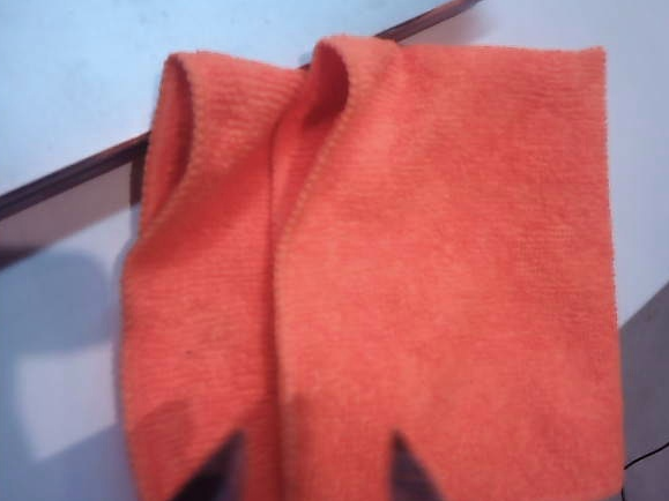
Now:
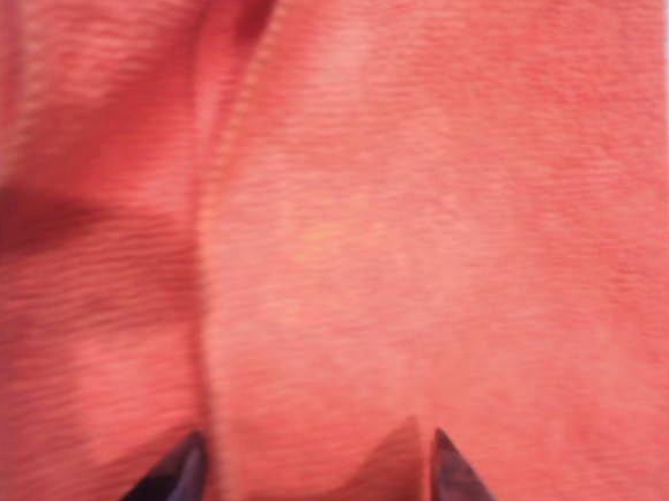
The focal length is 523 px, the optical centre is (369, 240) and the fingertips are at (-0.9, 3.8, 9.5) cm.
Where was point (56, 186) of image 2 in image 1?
[190, 223]
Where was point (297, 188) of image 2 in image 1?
[341, 233]
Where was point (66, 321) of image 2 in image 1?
[179, 318]
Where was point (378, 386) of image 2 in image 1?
[394, 380]
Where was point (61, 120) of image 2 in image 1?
[205, 181]
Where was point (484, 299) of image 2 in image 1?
[472, 323]
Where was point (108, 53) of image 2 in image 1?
[235, 139]
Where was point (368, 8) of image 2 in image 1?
[394, 110]
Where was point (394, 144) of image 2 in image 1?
[410, 205]
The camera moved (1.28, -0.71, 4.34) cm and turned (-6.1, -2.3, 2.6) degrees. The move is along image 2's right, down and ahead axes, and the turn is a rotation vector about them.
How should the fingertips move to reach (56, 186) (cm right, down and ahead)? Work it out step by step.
Match in image 1: (190, 223)
Lens distortion: small
Corrected for the turn = (190, 223) rotated by (6.1, 2.3, -2.6) degrees = (210, 175)
Shift in x = 210 − 56 = 154 px
Pixels from centre = 210 − 369 = -159 px
Depth = (focal length × move right − pixels from centre × move ahead) ÷ shift = (523 × 1.28 − (-159) × 4.34) ÷ 154 = (669.44 − (-690.06)) ÷ 154 = 1359.5 ÷ 154 = 8.8 cm
Right of the camera = (x − centre x) × depth ÷ focal length = (56 − 369) × 8.8 ÷ 523 = -5.3 cm
Down from the camera = (y − centre y) × depth ÷ focal length = (186 − 240) × 8.8 ÷ 523 = -0.9 cm
Offset = (right, down, depth) − fingertips = (-5.3, -0.9, 8.8) − (-0.9, 3.8, 9.5) = (-4.4, -4.7, -0.7) cm
Would the fingertips close on that exact spot? no
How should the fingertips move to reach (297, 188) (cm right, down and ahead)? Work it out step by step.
Match in image 1: (341, 233)
Lens distortion: small
Corrected for the turn = (341, 233) rotated by (6.1, 2.3, -2.6) degrees = (360, 178)
Shift in x = 360 − 297 = 63 px
Pixels from centre = 360 − 369 = -9 px
Depth = (focal length × move right − pixels from centre × move ahead) ÷ shift = (523 × 1.28 − (-9) × 4.34) ÷ 63 = (669.44 − (-39.06)) ÷ 63 = 708.5 ÷ 63 = 11.2 cm
Right of the camera = (x − centre x) × depth ÷ focal length = (297 − 369) × 11.2 ÷ 523 = -1.5 cm
Down from the camera = (y − centre y) × depth ÷ focal length = (188 − 240) × 11.2 ÷ 523 = -1.1 cm
Offset = (right, down, depth) − fingertips = (-1.5, -1.1, 11.2) − (-0.9, 3.8, 9.5) = (-0.6, -4.9, 1.7) cm
Would the fingertips close on that exact spot? no
